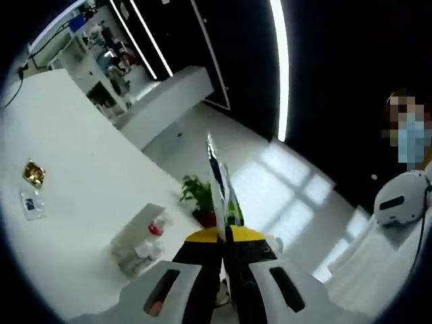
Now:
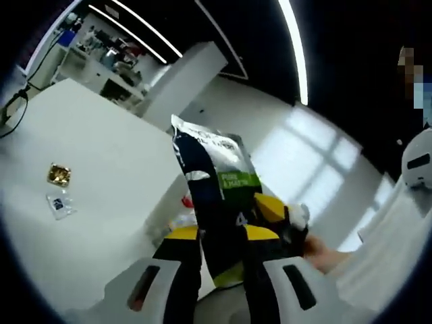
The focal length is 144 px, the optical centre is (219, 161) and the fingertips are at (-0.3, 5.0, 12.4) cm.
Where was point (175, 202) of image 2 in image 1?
[142, 228]
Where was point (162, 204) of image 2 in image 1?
[129, 228]
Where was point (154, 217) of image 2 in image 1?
[121, 239]
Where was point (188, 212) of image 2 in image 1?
[154, 240]
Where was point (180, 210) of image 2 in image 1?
[146, 236]
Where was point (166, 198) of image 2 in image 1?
[134, 222]
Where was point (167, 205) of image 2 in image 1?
[134, 229]
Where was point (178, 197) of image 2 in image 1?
[146, 223]
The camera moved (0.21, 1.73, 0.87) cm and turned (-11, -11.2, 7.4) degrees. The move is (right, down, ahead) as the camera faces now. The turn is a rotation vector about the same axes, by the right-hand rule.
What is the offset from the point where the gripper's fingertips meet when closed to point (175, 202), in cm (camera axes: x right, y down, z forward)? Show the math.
Match in image 1: (142, 228)
Lens distortion: too large to triangulate
Depth ≈ 28.3 cm
Right of the camera ≈ -9.2 cm
Down from the camera ≈ 8.8 cm
From the fingertips = (right, down, depth) - fingertips = (-9.2, 8.8, 28.3) - (-0.3, 5.0, 12.4) = (-8.9, 3.8, 15.9) cm
Between the fingers? no
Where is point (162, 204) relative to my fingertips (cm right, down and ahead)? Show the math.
Match in image 1: (129, 228)
Lens distortion: too large to triangulate
Depth ≈ 26.2 cm
Right of the camera ≈ -11.3 cm
Down from the camera ≈ 8.7 cm
From the fingertips = (right, down, depth) - fingertips = (-11.3, 8.7, 26.2) - (-0.3, 5.0, 12.4) = (-11.0, 3.7, 13.8) cm
Between the fingers? no
